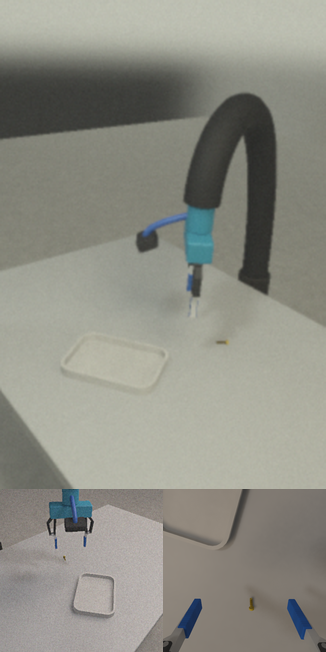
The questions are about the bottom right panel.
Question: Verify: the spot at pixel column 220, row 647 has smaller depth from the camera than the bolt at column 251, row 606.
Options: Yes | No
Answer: No

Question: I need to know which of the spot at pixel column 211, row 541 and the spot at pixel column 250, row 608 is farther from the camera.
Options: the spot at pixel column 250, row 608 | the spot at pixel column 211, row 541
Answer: the spot at pixel column 250, row 608

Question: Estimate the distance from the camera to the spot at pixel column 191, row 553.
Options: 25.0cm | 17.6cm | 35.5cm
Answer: 25.0cm

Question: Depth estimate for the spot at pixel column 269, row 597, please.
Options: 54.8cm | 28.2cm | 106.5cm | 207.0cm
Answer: 28.2cm

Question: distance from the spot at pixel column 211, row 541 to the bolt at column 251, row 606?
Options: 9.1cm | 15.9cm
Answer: 15.9cm

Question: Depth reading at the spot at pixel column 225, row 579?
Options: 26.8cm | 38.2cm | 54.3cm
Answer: 26.8cm

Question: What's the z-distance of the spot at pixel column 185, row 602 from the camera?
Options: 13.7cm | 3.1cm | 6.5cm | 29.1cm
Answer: 29.1cm

